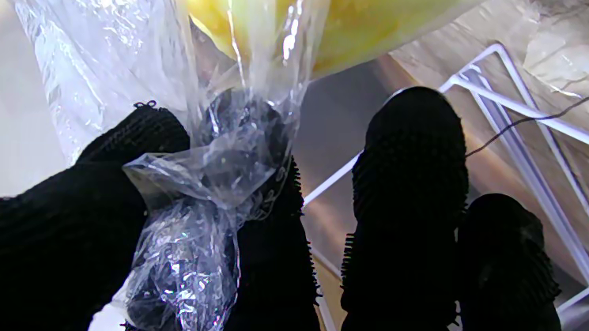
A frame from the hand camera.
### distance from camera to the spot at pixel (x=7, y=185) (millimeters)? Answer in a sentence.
The distance from the camera to the spot at pixel (x=7, y=185) is 673 mm.

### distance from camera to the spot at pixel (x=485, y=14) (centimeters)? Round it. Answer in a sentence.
Measured from the camera, the spot at pixel (x=485, y=14) is 24 cm away.

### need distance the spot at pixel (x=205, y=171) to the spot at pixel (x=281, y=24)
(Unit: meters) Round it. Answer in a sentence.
The Euclidean distance from the spot at pixel (x=205, y=171) to the spot at pixel (x=281, y=24) measures 0.04 m.

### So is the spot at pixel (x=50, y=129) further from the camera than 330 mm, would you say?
Yes.

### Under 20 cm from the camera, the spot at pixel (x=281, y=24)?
Yes.

